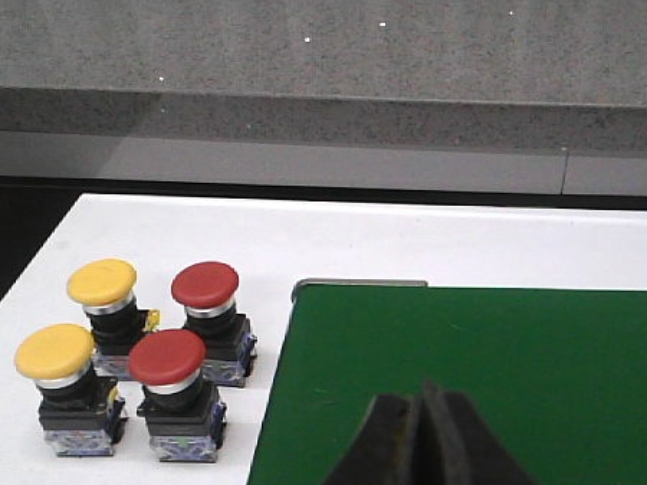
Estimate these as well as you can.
- the red button at <204, 287> grip opening: 0.037 metres.
